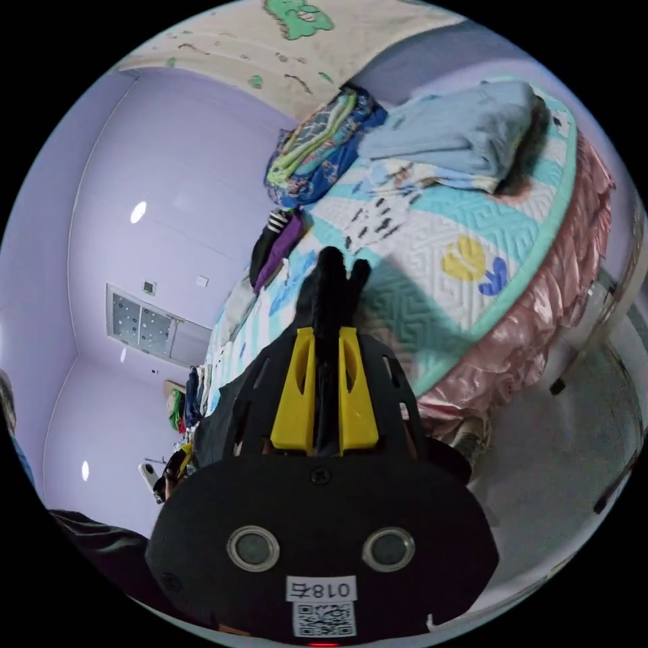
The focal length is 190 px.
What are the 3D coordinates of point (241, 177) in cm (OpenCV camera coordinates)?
(-74.2, -133.1, 123.7)

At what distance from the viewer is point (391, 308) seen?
0.245m

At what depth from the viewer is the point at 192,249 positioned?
1.488 meters

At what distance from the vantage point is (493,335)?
182 mm

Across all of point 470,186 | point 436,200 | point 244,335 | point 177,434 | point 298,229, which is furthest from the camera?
point 177,434

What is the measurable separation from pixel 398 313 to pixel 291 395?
19.9 centimetres

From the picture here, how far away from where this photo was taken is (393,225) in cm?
29.8

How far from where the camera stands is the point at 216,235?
1496 mm

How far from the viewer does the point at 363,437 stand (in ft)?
0.200

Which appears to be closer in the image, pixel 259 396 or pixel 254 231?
pixel 259 396

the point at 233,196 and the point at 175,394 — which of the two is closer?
the point at 233,196

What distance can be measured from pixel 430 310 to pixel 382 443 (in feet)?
0.624

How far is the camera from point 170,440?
2136 mm

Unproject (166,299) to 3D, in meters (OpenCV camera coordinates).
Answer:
(-1.831, -0.356, 1.702)

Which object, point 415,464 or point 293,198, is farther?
point 293,198

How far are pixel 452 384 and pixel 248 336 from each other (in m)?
0.738

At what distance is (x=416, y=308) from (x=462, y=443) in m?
0.532

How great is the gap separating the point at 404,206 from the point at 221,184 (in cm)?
175.7

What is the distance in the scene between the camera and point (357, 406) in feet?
0.234

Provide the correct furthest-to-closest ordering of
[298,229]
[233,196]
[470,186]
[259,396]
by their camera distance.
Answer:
[233,196] → [298,229] → [470,186] → [259,396]

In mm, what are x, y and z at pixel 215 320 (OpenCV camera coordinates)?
(-1336, -124, 2065)

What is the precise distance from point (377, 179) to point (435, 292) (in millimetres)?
323

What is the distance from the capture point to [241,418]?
0.218 ft
